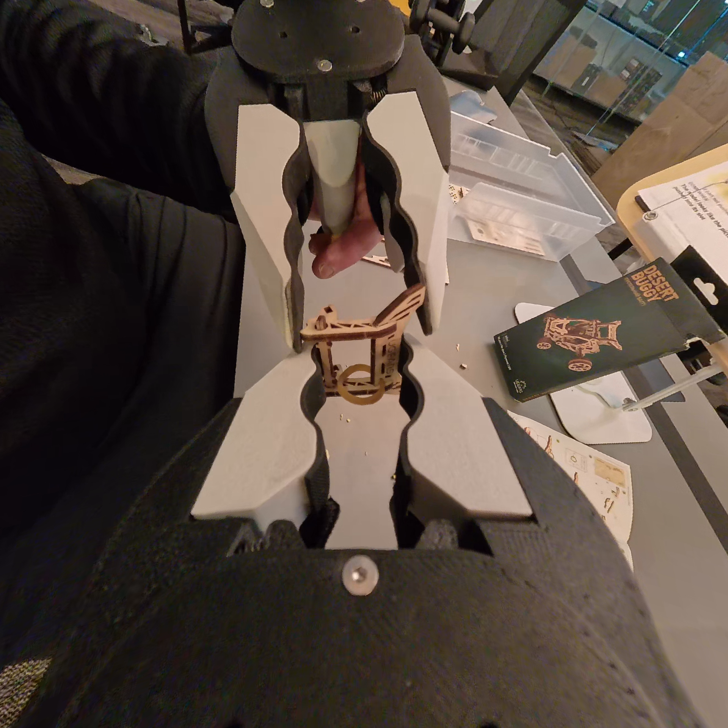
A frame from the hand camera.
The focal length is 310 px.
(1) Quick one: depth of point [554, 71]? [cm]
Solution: 383.9
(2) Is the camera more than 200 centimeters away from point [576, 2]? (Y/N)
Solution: N
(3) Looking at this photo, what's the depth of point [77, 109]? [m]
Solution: 0.219
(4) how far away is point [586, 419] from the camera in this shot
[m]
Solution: 0.405
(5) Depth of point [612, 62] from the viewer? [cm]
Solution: 384.4
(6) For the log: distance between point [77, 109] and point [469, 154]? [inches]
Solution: 23.6
